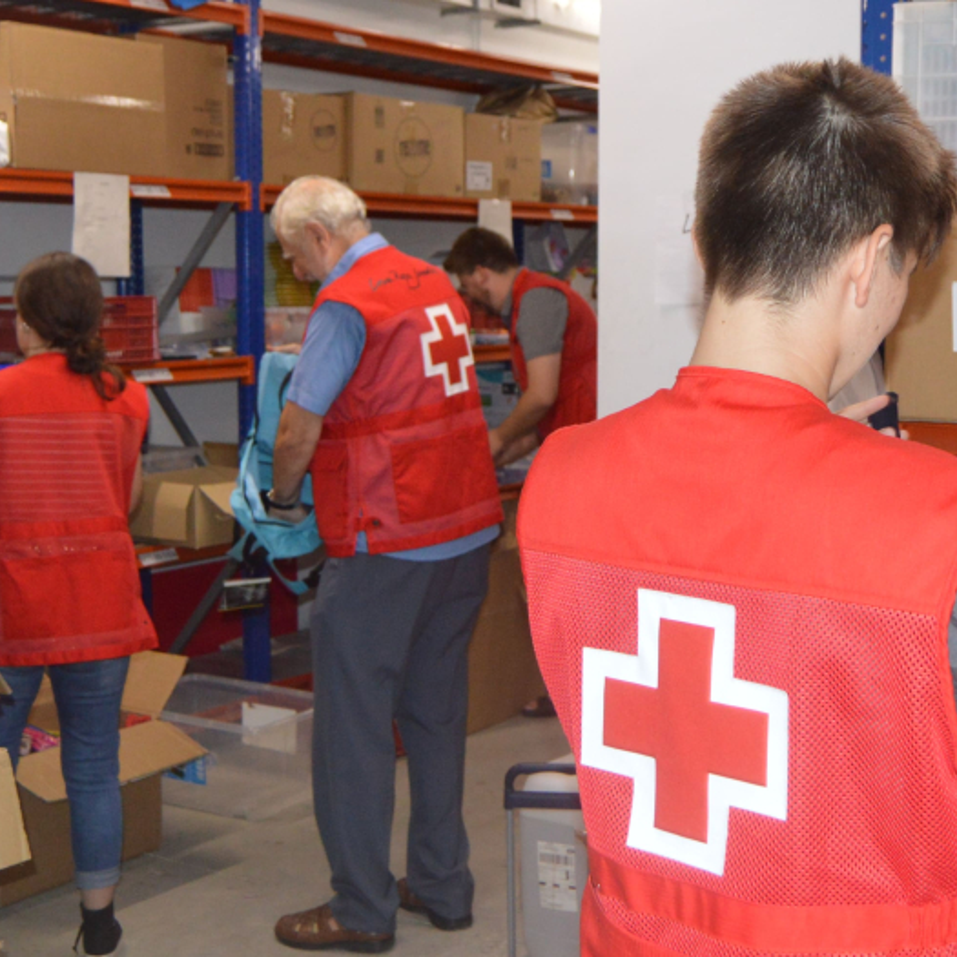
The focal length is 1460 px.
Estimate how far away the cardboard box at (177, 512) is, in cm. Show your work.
Edge pixels: (130, 521), (234, 521)
Real span ≈ 32.1 cm
Span in pixels = 234 - 130 = 104 px
Depth = focal length × real span / span in pixels = 1460 × 32.1 / 104 = 450.6 cm
